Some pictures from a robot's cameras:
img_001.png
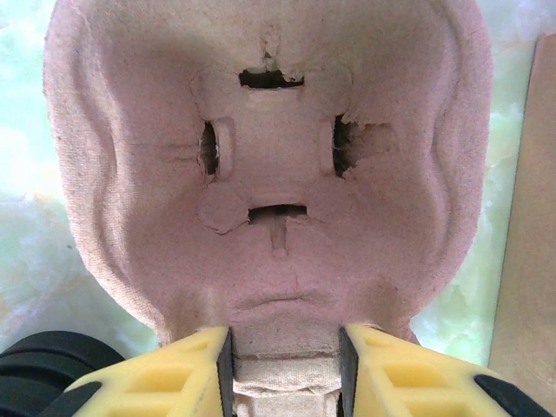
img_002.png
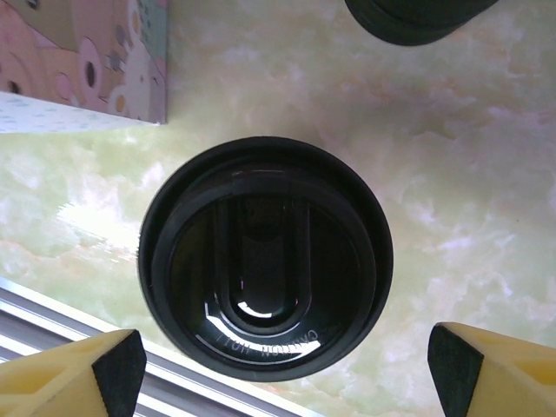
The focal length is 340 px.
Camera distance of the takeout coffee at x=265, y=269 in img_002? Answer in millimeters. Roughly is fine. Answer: 104
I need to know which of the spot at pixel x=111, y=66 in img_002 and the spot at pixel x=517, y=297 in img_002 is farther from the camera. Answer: spot at pixel x=517, y=297 in img_002
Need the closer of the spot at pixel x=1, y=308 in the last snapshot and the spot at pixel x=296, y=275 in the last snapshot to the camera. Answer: spot at pixel x=296, y=275 in the last snapshot
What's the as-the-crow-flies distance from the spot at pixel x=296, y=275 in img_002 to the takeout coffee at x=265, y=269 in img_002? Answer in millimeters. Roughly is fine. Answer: 10
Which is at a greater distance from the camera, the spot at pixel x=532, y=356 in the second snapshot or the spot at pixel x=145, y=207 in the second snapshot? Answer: spot at pixel x=145, y=207 in the second snapshot
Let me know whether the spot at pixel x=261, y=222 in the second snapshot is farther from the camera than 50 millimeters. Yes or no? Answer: yes
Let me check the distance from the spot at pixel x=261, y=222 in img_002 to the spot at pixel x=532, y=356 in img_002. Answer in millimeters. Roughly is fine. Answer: 72
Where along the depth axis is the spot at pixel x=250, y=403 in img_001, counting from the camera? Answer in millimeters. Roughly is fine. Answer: 99
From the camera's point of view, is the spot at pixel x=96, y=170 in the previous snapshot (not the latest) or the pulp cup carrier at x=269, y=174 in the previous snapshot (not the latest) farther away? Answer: pulp cup carrier at x=269, y=174 in the previous snapshot (not the latest)
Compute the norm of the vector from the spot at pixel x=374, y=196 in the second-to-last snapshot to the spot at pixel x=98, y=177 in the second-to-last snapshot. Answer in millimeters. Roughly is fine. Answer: 79
